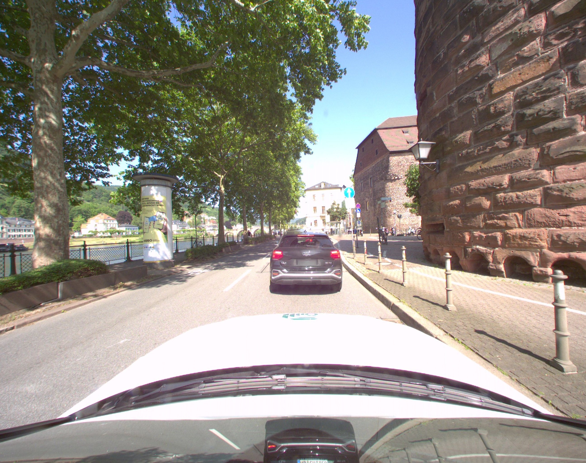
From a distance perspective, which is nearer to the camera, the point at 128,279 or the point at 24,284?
the point at 24,284

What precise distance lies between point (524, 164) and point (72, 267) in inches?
430

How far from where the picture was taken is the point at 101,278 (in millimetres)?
6419

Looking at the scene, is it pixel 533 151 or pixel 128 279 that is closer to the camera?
pixel 533 151

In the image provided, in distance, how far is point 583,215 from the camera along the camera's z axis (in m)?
4.07

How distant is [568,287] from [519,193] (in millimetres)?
1968

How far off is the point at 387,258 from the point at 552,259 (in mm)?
4818

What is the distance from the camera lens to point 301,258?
5079 millimetres

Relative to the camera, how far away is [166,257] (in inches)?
402

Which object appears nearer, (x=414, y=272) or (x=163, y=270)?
(x=414, y=272)

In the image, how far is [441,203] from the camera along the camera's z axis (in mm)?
6540

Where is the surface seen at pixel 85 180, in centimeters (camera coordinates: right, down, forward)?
(-1119, -259, 1161)

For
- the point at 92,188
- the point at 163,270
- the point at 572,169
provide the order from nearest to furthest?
the point at 572,169, the point at 163,270, the point at 92,188

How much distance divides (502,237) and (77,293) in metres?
10.6

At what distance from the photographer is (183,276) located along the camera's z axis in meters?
8.28

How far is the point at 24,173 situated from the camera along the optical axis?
10.9 metres

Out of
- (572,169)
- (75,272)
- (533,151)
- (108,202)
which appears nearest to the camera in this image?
(572,169)

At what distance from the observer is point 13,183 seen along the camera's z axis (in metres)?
11.0

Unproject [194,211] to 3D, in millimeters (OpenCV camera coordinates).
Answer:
(-9415, -1696, 20060)

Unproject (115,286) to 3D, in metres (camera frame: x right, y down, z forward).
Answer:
(-5.60, 1.70, 6.75)

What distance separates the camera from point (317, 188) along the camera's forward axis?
226ft

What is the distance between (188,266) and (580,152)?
13.0m

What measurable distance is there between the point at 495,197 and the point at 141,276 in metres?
11.0
